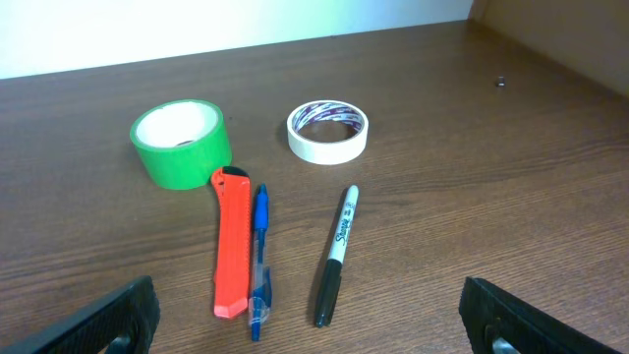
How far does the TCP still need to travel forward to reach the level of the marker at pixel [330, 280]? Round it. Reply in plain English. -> About 11 centimetres.
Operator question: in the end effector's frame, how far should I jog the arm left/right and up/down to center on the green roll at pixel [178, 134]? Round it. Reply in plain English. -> It's 15 centimetres left and 4 centimetres down in the gripper's frame.
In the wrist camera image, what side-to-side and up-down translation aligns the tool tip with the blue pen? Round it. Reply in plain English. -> About 4 centimetres left and 11 centimetres down.
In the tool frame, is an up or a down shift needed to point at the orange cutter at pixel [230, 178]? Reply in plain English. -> Move the gripper down.
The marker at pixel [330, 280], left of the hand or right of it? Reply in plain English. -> The marker at pixel [330, 280]? right.
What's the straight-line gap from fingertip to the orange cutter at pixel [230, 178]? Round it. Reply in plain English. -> I estimate 23 centimetres.
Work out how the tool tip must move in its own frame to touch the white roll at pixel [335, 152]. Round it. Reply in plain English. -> In the gripper's frame, the offset from the fingertips to the white roll at pixel [335, 152] is 2 centimetres right, 5 centimetres down and 24 centimetres forward.
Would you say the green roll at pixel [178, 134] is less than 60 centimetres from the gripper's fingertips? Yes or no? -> Yes.
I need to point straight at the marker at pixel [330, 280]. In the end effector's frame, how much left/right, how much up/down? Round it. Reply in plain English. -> The alignment correction needed for the marker at pixel [330, 280] in the tool frame is 1 centimetre right and 10 centimetres down.
